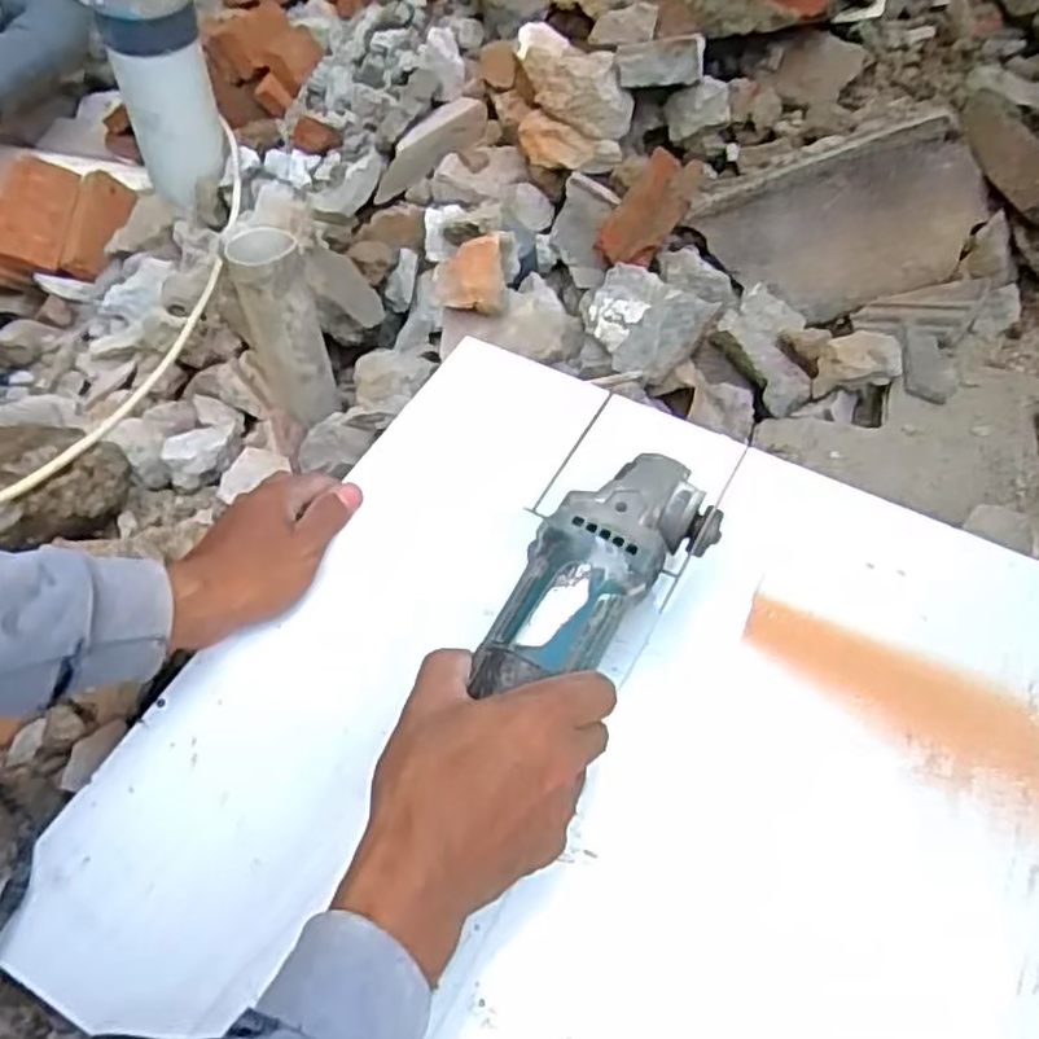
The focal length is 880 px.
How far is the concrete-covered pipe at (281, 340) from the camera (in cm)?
80.6
